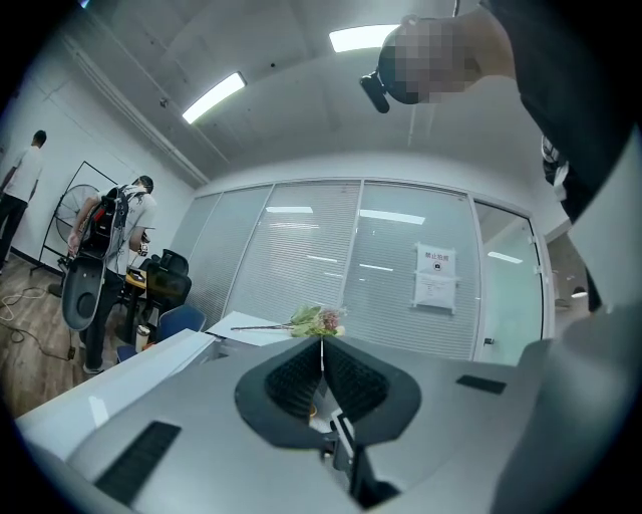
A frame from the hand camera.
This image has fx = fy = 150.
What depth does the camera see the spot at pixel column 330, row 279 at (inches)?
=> 50.1 in
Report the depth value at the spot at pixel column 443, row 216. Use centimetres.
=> 115.9 cm
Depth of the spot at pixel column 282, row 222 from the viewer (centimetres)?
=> 165.3 cm
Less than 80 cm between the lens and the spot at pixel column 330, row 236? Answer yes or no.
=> No
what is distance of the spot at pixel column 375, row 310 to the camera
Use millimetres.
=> 1090 mm
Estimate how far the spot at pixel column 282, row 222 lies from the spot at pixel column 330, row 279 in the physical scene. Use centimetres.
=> 86.7 cm
